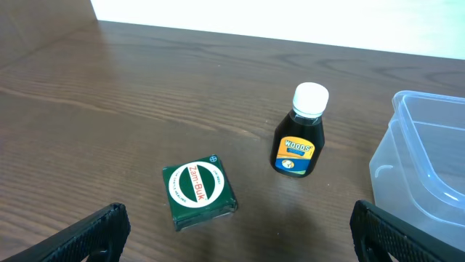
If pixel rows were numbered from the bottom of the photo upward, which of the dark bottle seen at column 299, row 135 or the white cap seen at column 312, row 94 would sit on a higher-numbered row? the white cap
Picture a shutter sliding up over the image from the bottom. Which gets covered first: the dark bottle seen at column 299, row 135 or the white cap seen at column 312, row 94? the dark bottle
